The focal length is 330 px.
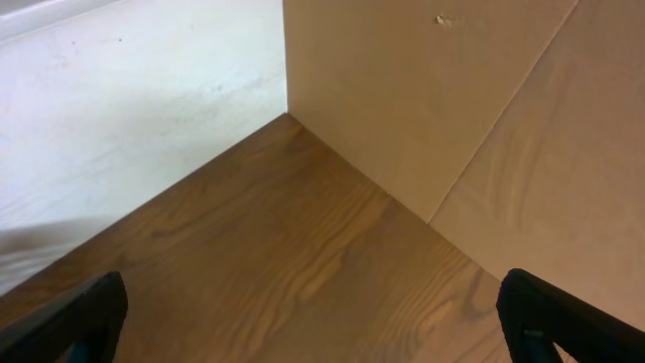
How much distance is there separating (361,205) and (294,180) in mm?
147

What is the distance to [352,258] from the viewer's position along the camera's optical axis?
593 millimetres

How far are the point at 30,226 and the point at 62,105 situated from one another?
0.705 feet

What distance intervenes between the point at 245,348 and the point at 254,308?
61mm

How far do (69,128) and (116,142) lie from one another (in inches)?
2.83

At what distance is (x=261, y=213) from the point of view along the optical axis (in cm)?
64.0

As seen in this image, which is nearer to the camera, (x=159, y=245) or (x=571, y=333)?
(x=571, y=333)

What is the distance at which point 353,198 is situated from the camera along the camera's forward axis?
0.67m

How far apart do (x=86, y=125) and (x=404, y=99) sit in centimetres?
46.4

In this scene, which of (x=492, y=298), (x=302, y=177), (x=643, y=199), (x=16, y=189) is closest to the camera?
(x=643, y=199)

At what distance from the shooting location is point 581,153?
0.35m

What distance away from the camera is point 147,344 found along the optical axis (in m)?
0.51

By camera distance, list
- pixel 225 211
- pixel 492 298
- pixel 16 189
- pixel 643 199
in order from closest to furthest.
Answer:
pixel 643 199, pixel 16 189, pixel 492 298, pixel 225 211

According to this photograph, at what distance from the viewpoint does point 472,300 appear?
0.56 meters

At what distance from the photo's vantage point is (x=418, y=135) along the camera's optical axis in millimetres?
514

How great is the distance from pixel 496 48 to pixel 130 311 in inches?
25.28

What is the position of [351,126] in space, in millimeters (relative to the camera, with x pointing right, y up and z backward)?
(61, 104, -636)

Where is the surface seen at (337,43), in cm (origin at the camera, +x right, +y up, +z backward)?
(2.8, 22.2, -53.1)

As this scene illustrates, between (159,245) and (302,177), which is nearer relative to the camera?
(159,245)

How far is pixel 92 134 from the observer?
1.561 ft

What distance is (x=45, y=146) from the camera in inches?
17.34

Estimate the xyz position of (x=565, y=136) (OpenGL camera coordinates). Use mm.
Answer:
(267, 47, -352)

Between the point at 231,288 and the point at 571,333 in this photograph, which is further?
the point at 231,288
